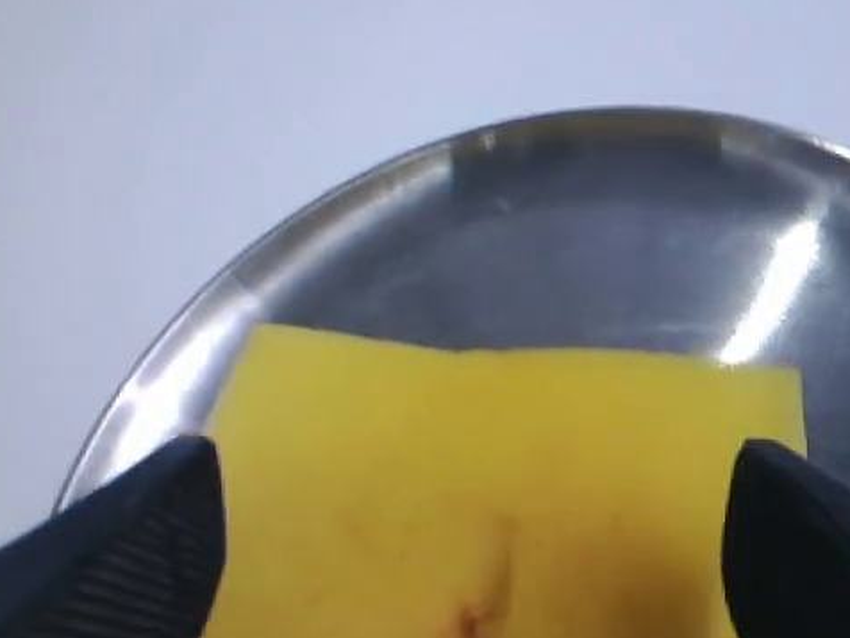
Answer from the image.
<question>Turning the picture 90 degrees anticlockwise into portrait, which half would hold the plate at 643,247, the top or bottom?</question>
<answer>top</answer>
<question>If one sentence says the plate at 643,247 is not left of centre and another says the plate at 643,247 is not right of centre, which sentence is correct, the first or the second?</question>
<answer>the first</answer>
